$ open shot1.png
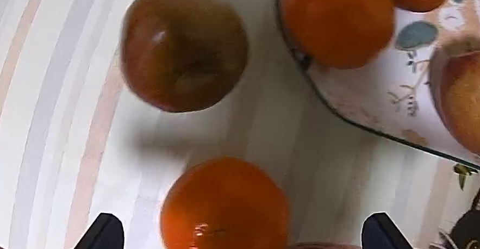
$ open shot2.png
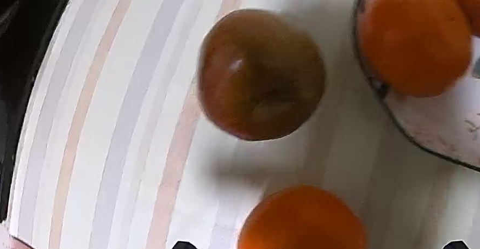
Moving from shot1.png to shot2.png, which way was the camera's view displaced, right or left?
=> Left
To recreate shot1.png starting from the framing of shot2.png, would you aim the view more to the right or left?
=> Right
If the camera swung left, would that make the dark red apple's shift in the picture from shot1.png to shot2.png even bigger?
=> Yes
